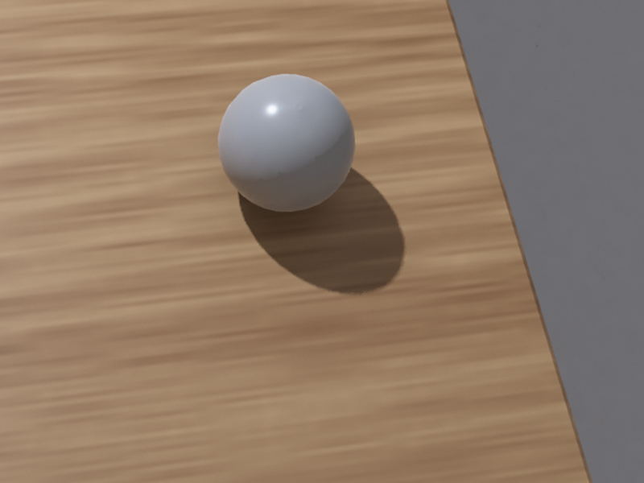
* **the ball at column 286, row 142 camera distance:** 82.6 cm
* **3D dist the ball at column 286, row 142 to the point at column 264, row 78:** 2.9 cm
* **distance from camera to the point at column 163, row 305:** 83.6 cm
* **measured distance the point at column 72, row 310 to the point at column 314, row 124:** 9.3 cm
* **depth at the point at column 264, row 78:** 84.5 cm
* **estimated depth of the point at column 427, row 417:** 83.4 cm
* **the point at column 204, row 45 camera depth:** 88.6 cm
